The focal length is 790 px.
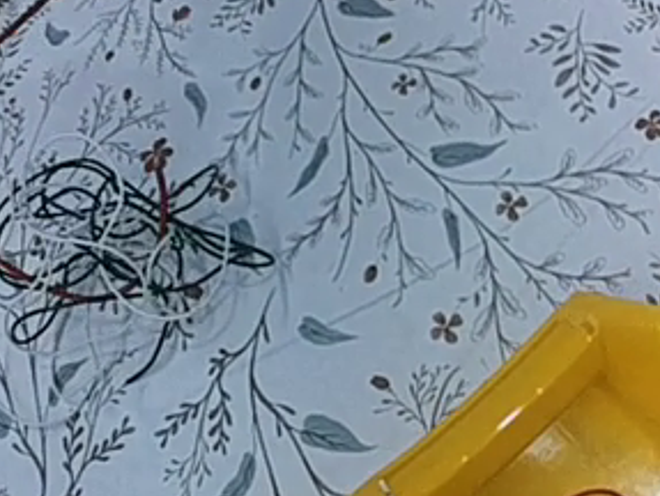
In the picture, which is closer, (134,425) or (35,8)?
(134,425)

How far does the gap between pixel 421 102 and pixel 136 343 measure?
0.179 m

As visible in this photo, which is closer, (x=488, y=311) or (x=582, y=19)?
(x=488, y=311)

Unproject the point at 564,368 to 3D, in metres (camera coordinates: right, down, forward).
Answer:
(0.081, 0.043, 0.263)

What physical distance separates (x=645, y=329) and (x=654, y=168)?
4.77 inches

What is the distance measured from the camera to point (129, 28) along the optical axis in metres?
0.450

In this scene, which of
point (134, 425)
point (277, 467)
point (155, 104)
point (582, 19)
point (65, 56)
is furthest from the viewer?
point (65, 56)

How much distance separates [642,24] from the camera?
1.190 feet

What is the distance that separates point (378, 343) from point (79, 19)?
0.292 metres

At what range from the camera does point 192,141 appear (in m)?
0.401

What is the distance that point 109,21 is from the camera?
0.459 m

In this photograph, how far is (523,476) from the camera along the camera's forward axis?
287 mm

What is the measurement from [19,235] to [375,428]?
0.223 metres

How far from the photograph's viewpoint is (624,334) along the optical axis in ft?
0.820

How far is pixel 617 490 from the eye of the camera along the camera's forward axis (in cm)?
27.5

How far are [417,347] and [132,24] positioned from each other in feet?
0.881

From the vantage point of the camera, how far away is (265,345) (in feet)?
1.127

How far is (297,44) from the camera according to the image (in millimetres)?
411

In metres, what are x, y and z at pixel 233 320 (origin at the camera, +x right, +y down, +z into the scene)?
(-0.044, 0.033, 0.352)

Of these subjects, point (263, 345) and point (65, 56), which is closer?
point (263, 345)

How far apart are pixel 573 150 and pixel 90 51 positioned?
28.8 cm

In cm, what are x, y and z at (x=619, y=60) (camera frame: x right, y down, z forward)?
(14.1, -9.2, 35.7)

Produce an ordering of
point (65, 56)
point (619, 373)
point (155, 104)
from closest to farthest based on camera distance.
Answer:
point (619, 373) → point (155, 104) → point (65, 56)
